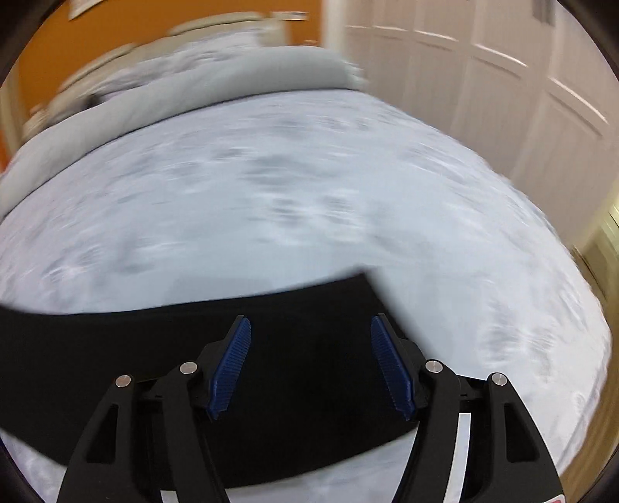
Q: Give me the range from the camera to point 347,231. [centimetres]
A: 24.1
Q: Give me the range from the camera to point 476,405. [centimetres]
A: 5.9
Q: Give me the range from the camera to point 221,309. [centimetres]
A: 18.2
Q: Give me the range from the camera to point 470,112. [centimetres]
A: 80.4
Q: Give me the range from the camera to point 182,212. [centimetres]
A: 25.9
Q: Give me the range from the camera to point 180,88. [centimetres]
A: 50.2
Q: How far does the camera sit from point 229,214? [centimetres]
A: 25.5
